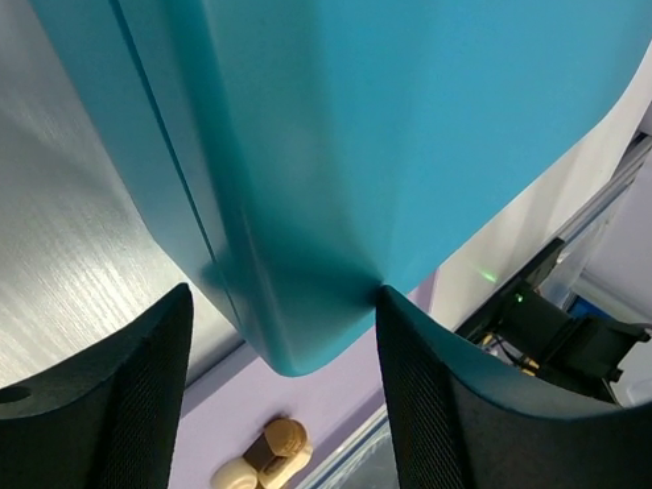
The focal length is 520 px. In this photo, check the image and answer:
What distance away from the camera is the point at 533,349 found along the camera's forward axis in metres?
0.541

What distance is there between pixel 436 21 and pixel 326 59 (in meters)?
0.028

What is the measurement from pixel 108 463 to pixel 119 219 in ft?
0.294

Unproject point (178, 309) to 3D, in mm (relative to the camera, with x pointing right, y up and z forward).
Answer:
(-36, -16, 124)

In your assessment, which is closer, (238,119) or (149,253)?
(238,119)

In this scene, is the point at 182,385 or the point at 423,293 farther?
the point at 423,293

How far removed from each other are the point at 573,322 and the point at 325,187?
1.677 feet

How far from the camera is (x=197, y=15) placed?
62 millimetres

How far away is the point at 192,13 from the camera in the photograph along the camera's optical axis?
6.2cm

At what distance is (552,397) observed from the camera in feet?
0.245

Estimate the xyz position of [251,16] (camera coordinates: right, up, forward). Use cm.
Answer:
(-1.0, 3.0, 6.7)

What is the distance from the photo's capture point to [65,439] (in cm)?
6.1

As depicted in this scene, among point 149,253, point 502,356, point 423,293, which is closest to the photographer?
point 149,253

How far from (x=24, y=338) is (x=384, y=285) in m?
0.108

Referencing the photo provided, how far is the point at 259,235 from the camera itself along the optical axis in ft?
0.311

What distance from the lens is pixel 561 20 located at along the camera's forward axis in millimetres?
136

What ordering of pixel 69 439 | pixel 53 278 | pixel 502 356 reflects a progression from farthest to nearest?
pixel 502 356 → pixel 53 278 → pixel 69 439

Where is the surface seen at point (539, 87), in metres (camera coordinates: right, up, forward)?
(0.061, 0.045, 0.150)

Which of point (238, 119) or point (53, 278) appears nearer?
point (238, 119)

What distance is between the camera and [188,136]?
7.9 centimetres

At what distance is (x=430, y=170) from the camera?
5.09 inches

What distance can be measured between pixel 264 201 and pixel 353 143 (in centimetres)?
2.2

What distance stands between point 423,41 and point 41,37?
0.081 meters
